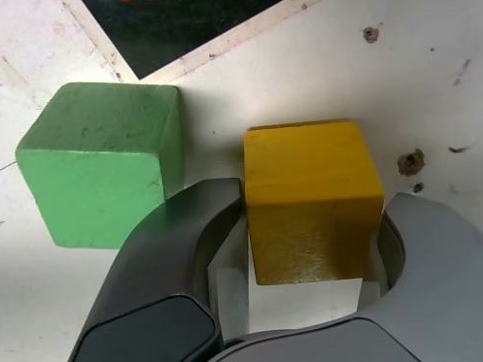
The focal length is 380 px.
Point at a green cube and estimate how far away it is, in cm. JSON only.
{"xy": [101, 162], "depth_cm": 10.3}
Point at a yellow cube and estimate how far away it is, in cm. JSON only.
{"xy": [312, 200], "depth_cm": 10.2}
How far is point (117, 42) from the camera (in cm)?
11.6
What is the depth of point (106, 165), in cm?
10.4
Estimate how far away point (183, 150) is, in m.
0.142
